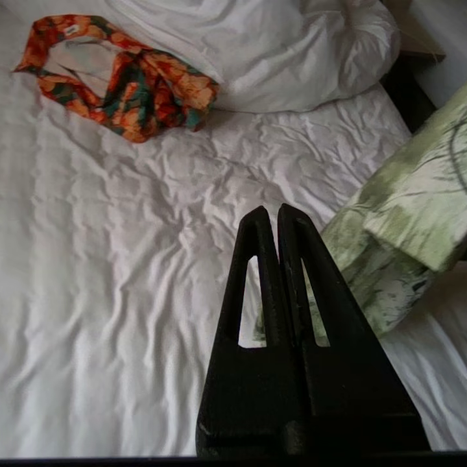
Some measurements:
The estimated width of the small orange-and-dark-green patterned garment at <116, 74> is 20.2 cm.
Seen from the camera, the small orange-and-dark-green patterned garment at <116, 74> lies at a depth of 85.9 cm.
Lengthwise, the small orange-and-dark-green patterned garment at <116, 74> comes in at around 45.4 cm.
